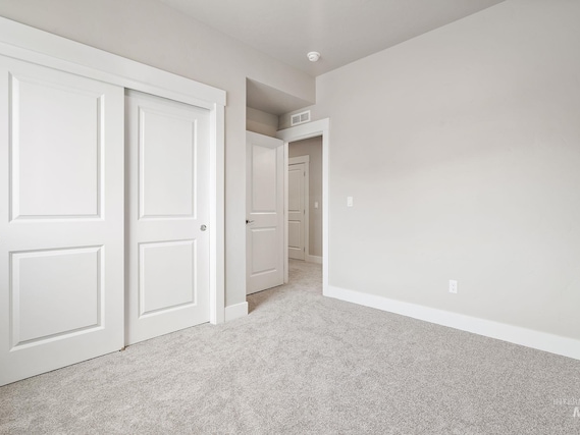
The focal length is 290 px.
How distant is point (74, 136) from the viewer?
2.04 metres

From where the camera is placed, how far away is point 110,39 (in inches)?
85.2

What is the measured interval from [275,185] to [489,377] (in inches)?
121

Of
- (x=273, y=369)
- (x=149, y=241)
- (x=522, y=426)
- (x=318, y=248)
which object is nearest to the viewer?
(x=522, y=426)

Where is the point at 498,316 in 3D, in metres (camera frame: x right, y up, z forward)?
(1.77, -0.84, 2.38)

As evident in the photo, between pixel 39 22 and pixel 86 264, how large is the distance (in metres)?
1.59

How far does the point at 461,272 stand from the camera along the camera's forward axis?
2.59 meters

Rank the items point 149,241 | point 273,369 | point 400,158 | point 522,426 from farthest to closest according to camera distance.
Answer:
1. point 400,158
2. point 149,241
3. point 273,369
4. point 522,426

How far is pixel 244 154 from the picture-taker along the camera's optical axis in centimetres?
299

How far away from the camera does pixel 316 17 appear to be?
2.54m

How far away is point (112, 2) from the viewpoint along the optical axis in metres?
2.16

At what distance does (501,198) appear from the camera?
236 cm

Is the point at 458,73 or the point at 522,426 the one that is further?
the point at 458,73

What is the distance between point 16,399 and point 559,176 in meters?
3.82

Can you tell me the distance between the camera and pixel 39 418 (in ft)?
4.97

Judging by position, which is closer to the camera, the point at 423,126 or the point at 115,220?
the point at 115,220

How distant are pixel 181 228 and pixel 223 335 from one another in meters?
1.00

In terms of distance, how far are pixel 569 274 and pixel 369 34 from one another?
2671 mm

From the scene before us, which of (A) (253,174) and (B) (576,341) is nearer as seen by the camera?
(B) (576,341)

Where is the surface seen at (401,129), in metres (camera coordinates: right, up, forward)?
(1.17, 0.92, 2.98)

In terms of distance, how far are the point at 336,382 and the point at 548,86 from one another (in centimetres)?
267

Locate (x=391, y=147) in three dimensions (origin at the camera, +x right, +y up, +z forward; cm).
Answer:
(110, 76, 306)

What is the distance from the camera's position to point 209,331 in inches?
102
